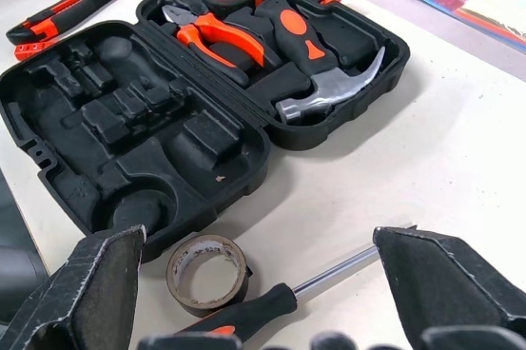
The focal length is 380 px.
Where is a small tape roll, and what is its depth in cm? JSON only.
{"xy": [205, 244], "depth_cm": 24.1}
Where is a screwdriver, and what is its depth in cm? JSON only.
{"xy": [243, 319], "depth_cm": 20.5}
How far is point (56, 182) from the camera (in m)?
0.27
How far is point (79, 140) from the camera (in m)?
0.31
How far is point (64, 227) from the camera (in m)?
0.27
